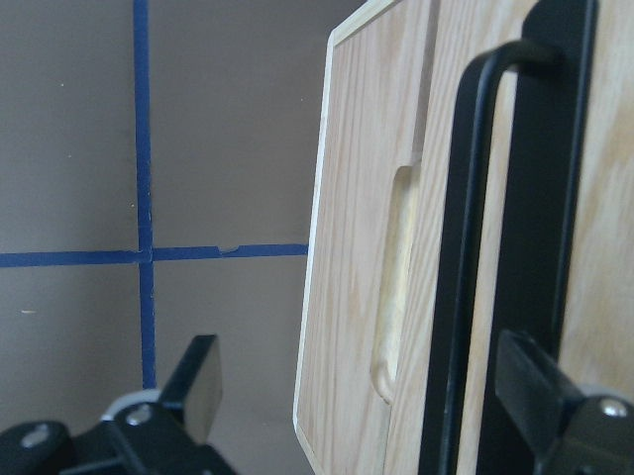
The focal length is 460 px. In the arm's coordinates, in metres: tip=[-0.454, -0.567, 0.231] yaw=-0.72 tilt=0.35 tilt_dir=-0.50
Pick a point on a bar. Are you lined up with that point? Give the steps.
Bar: at (467, 247)
Spot straight below the gripper: (249, 250)
Error right in the picture ≈ 0.028 m
Error up in the picture ≈ 0.036 m
Picture right, in the arm's axes = (cos(yaw), sin(yaw)) = (cos(-0.72), sin(-0.72)) = (0.752, -0.659)
Picture up, in the arm's axes = (-sin(yaw), cos(yaw)) = (0.659, 0.752)
Move = error right · picture right + error up · picture up = 0.028 · (0.752, -0.659) + 0.036 · (0.659, 0.752) = (0.045, 0.009) m
Target = tip + move = (-0.454, -0.567) + (0.045, 0.009) = (-0.409, -0.558) m
Length of the move = √(0.045² + 0.009²) = 0.046 m
Lined up (within 0.02 m)? 0.046 ≥ 0.02, so no
